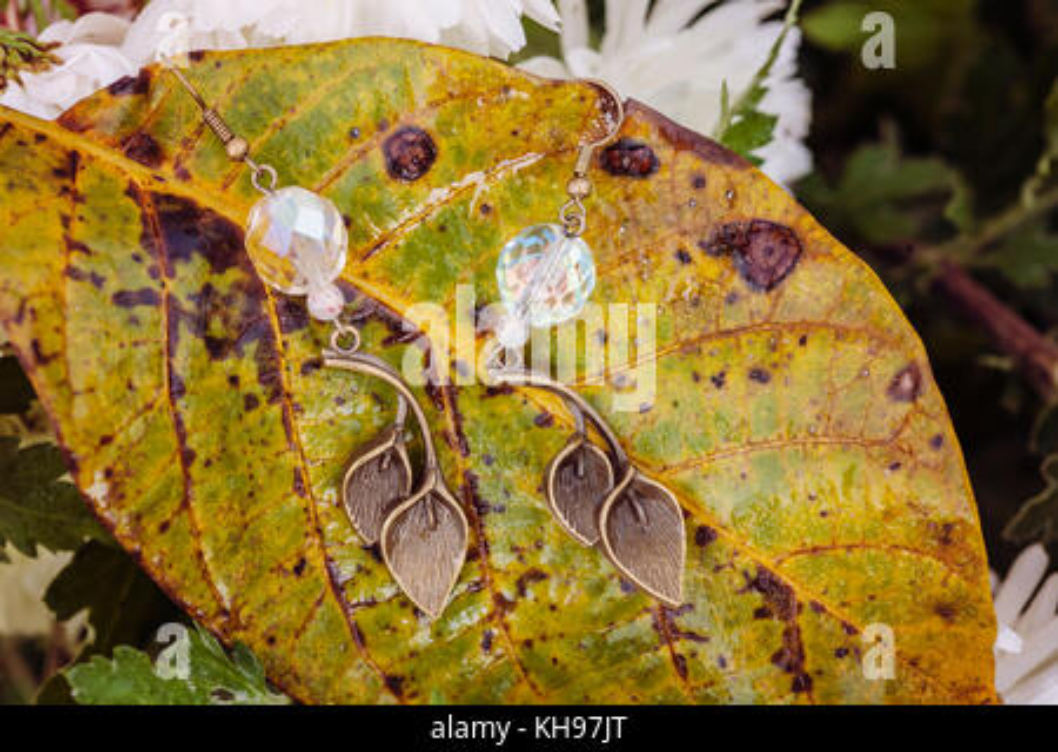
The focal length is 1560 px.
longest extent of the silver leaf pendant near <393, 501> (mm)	28
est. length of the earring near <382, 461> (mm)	61
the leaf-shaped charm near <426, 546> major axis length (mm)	13
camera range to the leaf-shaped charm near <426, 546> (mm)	159
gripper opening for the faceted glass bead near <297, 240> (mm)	10
